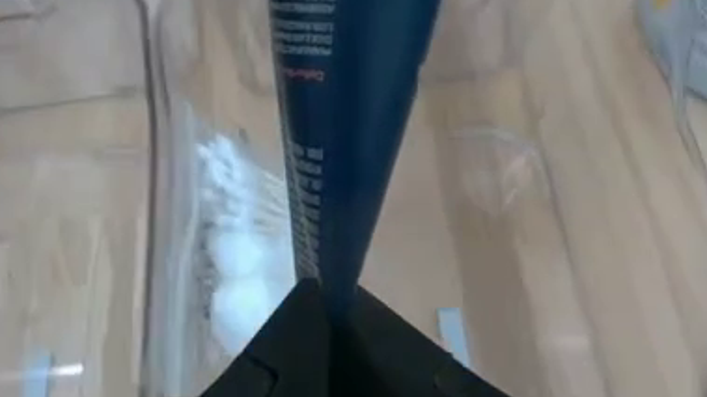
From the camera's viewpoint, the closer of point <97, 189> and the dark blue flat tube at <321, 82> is the dark blue flat tube at <321, 82>.
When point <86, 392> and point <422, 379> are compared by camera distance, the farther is point <86, 392>.
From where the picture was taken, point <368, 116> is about 82 mm away.
